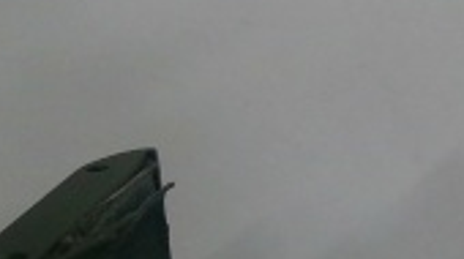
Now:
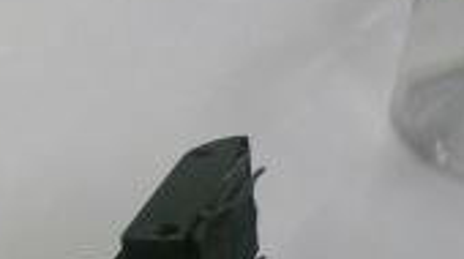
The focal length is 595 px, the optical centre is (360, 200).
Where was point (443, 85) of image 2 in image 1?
out of view
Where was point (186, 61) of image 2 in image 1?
out of view
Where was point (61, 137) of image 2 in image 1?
out of view
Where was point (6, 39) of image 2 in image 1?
out of view
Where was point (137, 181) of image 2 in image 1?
out of view
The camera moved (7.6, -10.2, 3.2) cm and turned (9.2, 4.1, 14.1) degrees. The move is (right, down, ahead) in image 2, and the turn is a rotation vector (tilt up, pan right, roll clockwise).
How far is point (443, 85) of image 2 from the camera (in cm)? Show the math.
Same point in image 1: out of view, so can't triangulate
Estimated depth ≈ 20.8 cm
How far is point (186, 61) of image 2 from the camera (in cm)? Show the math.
Same point in image 1: out of view, so can't triangulate
Estimated depth ≈ 25.4 cm
